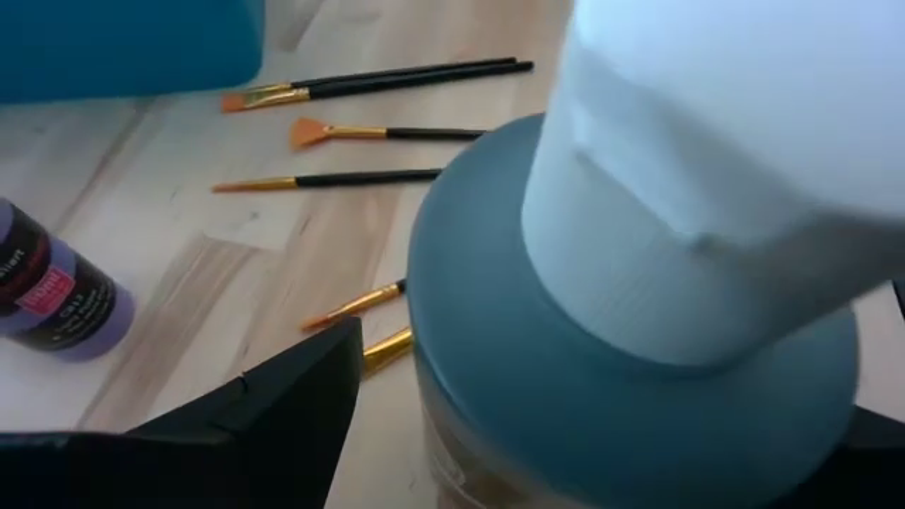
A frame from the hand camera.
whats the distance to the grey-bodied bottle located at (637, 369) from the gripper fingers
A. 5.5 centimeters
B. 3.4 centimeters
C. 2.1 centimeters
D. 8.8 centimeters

A

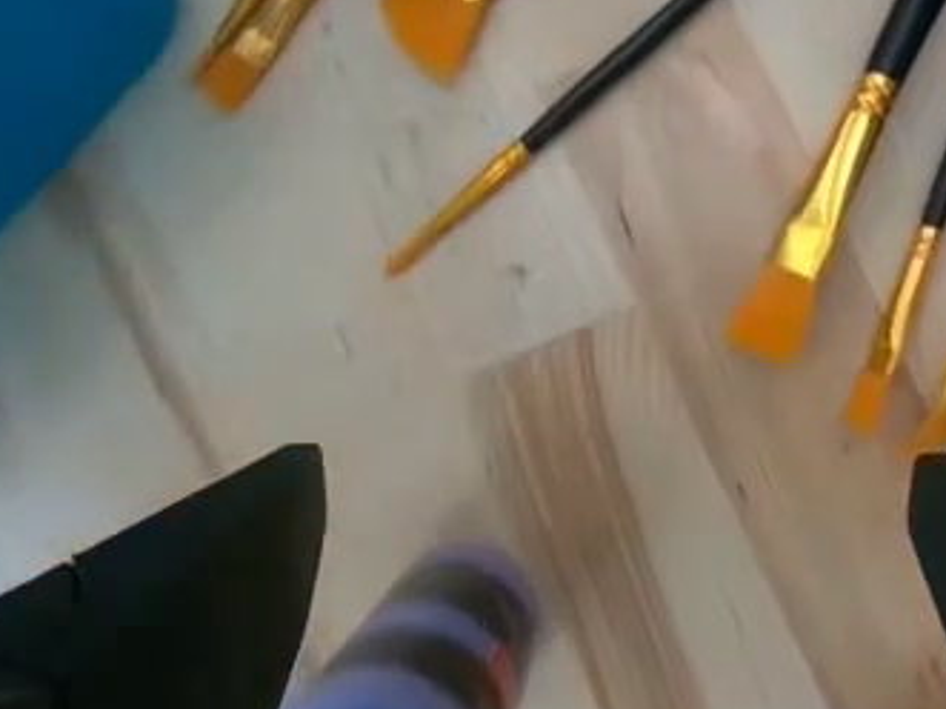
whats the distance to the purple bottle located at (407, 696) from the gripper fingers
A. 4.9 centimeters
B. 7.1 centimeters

A

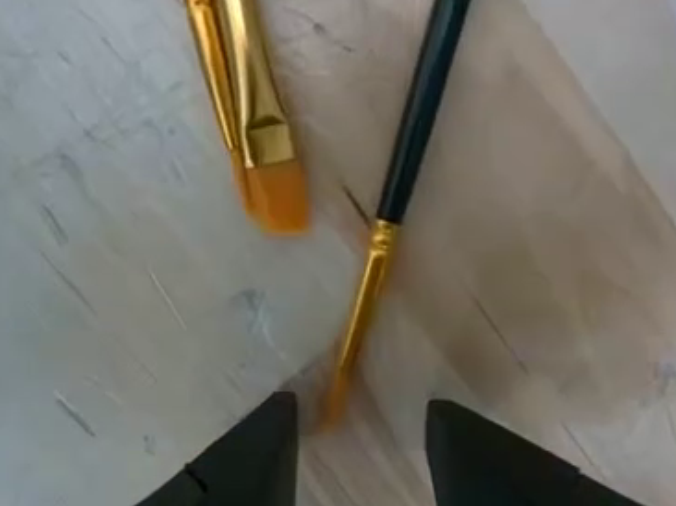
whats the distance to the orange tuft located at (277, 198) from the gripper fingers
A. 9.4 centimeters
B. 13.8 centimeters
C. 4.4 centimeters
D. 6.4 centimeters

C

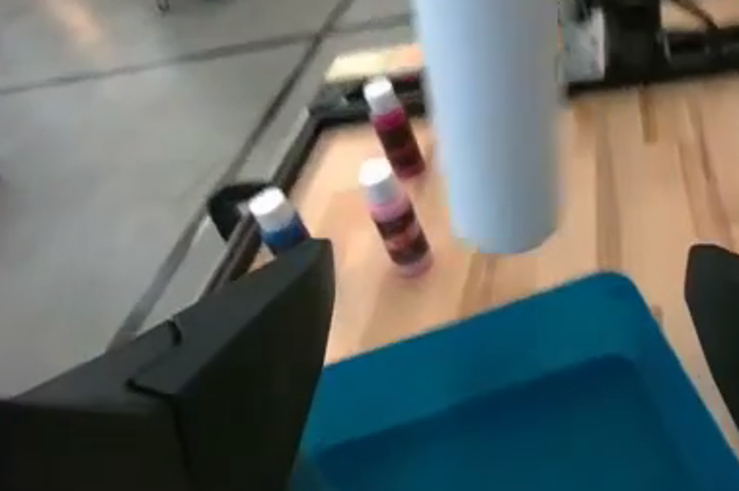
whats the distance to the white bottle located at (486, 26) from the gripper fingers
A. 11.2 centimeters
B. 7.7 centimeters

A

